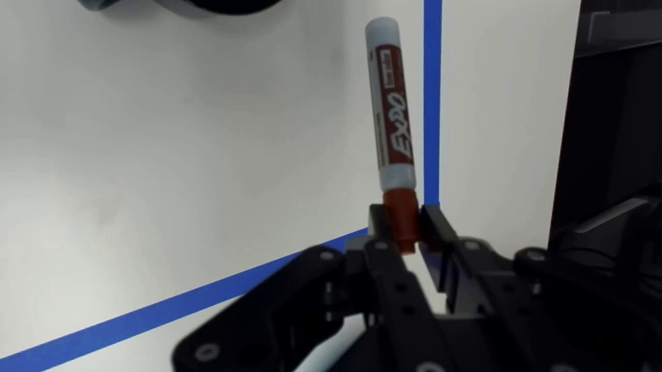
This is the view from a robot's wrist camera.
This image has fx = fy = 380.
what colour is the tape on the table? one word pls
Blue

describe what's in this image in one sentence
A black gripper holds an Expo marker by its red-orange cap over a white surface marked with blue lines.

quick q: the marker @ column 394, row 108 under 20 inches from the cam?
Yes.

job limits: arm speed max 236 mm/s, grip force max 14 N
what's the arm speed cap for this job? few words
236 mm/s max

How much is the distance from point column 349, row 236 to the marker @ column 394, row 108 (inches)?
9.5 inches.

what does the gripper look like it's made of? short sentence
It looks like black plastic held together with metal screws.

